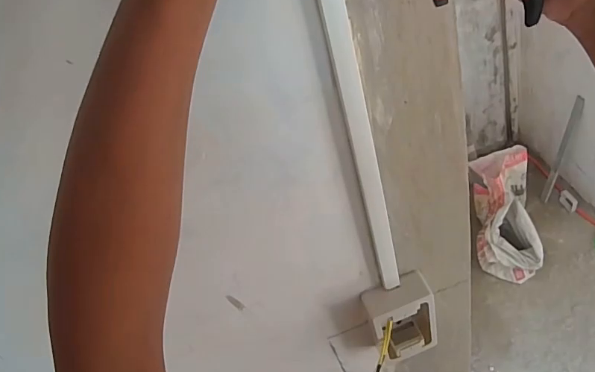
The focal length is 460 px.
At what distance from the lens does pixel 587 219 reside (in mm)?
2309

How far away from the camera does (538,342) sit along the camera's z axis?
182.6 cm

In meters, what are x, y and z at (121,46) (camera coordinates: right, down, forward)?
(-0.076, -0.057, 0.178)

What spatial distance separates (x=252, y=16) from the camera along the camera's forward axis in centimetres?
32.1

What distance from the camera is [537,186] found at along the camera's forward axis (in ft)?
8.484

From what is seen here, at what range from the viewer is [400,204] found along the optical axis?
46.4 centimetres

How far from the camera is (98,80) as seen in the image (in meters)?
0.187

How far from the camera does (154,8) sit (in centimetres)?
16.8

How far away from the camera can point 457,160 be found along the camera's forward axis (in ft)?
1.479

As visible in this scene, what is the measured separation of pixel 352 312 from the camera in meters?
0.541
